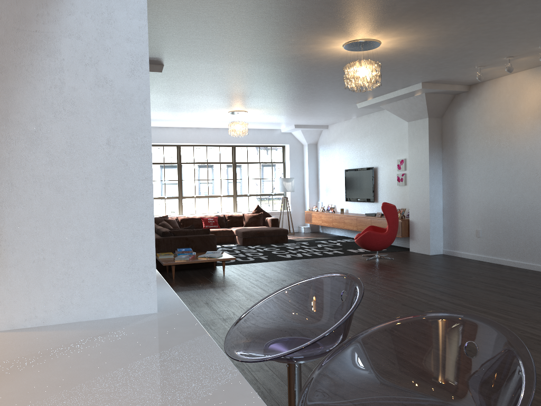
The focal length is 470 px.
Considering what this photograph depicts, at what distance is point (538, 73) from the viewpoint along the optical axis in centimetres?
682

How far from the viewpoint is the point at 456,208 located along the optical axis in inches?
333

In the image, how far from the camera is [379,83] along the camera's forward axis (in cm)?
554

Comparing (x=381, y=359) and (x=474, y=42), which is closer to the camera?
(x=381, y=359)

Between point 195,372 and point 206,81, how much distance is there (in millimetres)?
6480

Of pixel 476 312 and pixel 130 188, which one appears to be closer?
pixel 130 188

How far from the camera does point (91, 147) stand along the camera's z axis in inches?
68.8

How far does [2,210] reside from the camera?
1.65 meters

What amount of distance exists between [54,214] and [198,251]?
623 centimetres

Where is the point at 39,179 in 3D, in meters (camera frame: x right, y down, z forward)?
(-0.83, -0.08, 1.69)

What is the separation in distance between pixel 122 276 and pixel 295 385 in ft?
2.50

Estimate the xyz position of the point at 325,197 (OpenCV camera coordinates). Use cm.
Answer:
(154, -16, 1323)

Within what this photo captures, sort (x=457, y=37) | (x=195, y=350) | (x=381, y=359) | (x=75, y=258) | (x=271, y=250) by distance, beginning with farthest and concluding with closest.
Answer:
1. (x=271, y=250)
2. (x=457, y=37)
3. (x=75, y=258)
4. (x=195, y=350)
5. (x=381, y=359)

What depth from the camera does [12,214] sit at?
1.66 m

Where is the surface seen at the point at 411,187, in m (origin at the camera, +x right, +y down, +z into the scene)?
(2.76, -0.29, 9.15)

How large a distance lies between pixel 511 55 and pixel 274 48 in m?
3.16

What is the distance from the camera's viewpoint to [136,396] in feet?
3.62

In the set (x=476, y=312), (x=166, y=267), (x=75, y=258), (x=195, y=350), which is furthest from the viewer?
(x=166, y=267)

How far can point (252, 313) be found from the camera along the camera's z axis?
1.81 metres

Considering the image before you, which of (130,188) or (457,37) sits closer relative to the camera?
(130,188)

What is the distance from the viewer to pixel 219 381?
117 cm

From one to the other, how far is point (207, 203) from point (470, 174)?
7321 millimetres

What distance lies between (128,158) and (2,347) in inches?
30.0
